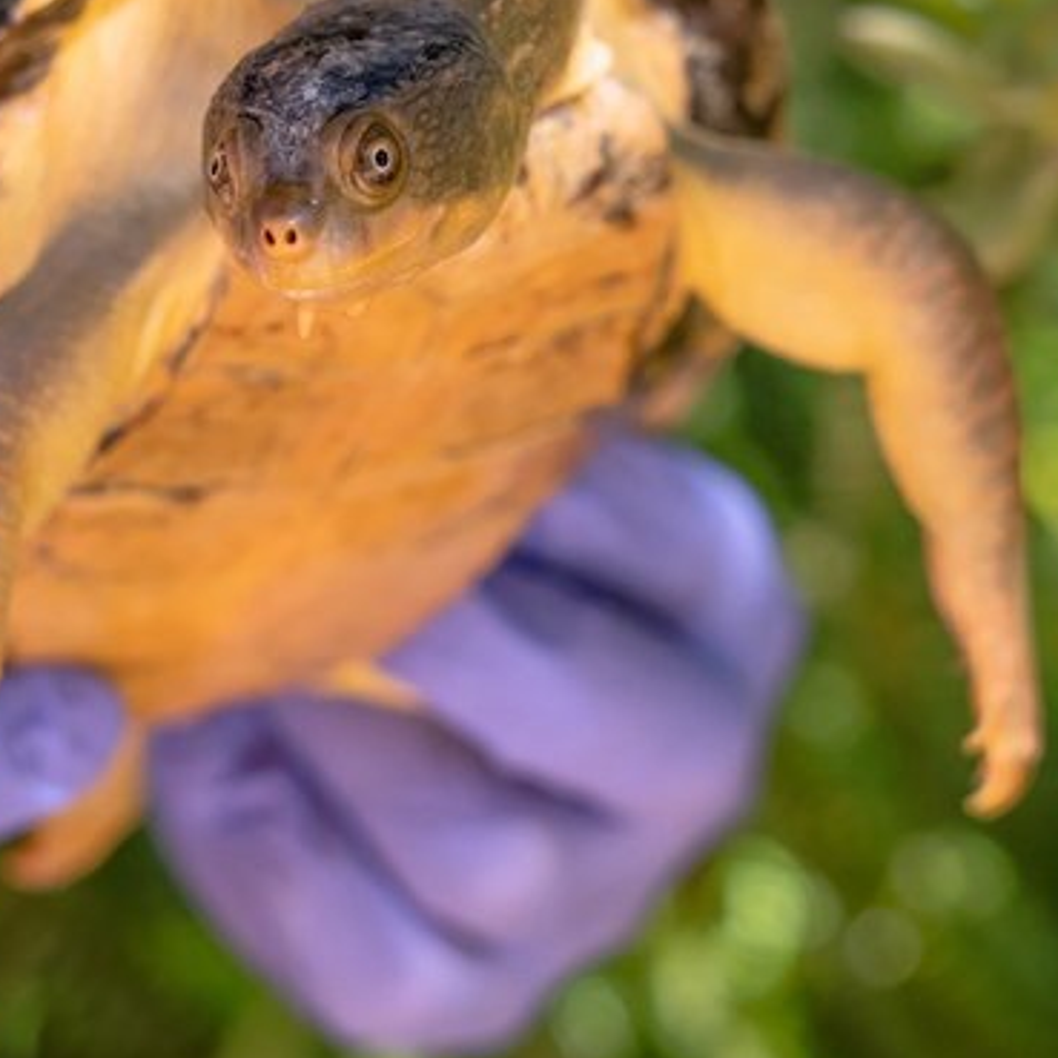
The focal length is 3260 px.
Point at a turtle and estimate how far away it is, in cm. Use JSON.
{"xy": [265, 336], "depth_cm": 37.6}
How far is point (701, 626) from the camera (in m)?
0.565
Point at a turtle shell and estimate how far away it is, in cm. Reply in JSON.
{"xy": [262, 391], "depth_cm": 38.5}
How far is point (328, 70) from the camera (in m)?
0.310
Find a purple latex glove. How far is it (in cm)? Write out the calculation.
Pixel: (503, 766)
Opposite edges: (256, 967), (772, 543)
Size in the image = sqrt((772 - 256)**2 + (967 - 543)**2) = 668 px
Physical size ~ 11.5 cm
Distance from the camera = focal length * physical size / size in the image = 3260 * 11.5 / 668 = 56.1 cm
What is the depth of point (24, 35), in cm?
37.4
